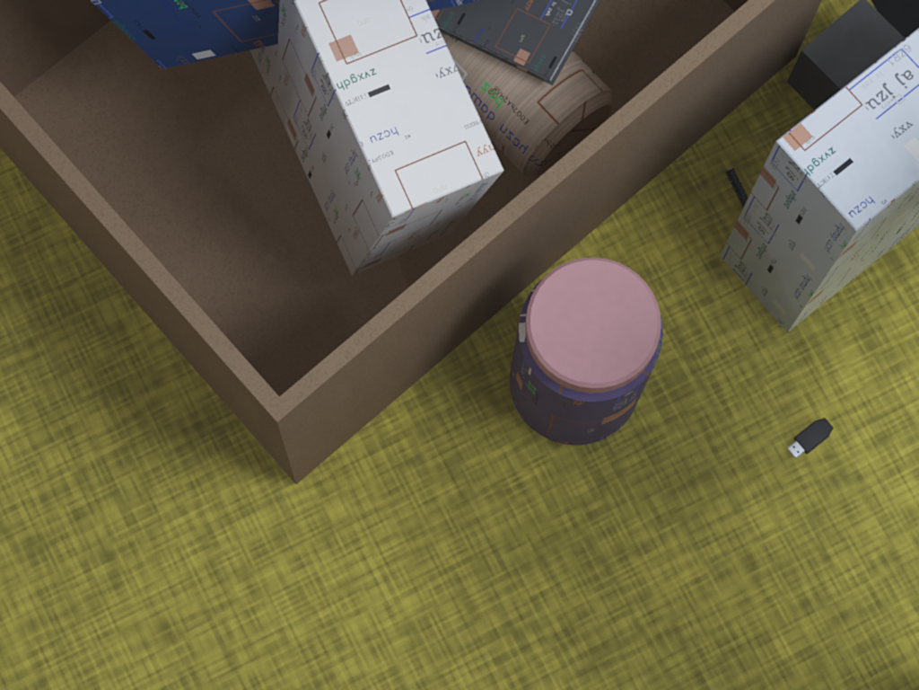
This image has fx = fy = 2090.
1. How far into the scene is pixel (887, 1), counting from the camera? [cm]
230 centimetres
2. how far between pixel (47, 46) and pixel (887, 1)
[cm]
130 centimetres
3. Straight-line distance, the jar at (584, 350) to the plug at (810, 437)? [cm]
20 centimetres
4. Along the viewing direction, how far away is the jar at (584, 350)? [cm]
108 centimetres
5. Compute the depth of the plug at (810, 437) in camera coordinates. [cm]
121 centimetres
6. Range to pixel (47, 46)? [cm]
123 centimetres
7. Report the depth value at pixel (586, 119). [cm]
120 centimetres
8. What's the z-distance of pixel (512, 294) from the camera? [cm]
122 centimetres
